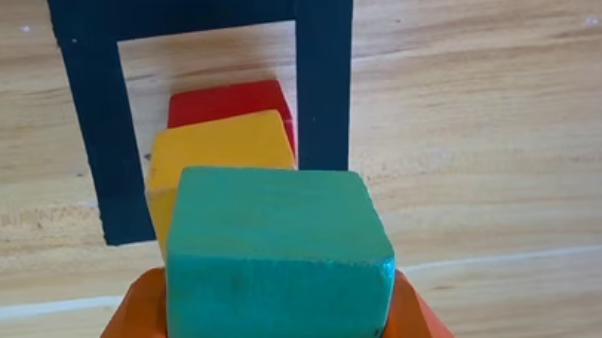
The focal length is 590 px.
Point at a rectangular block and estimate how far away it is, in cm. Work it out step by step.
Location: (280, 257)
Edge pixels: (168, 292), (389, 300)
Size in pixels = sqrt((389 - 168)**2 + (300 - 292)**2) = 221 px
True size ~ 4.1 cm
Depth = focal length * true size / size in pixels = 590 * 4.1 / 221 = 10.9 cm
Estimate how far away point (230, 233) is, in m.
0.110
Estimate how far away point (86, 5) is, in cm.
19.6
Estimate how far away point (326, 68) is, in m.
0.212
